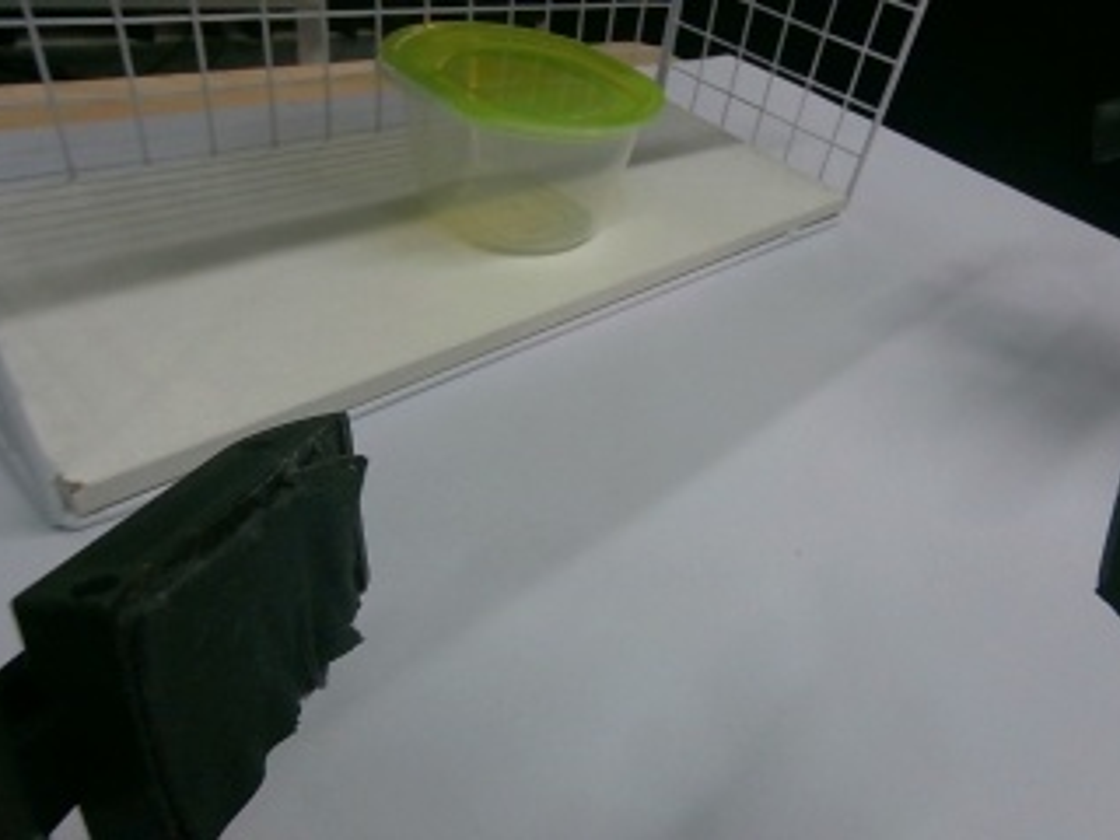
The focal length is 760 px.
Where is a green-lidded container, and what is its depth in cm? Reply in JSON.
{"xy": [523, 169], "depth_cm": 27.8}
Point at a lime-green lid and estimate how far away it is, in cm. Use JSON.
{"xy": [523, 78], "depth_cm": 31.6}
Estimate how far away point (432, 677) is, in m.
0.185
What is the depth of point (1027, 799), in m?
0.196
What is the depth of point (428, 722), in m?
0.177
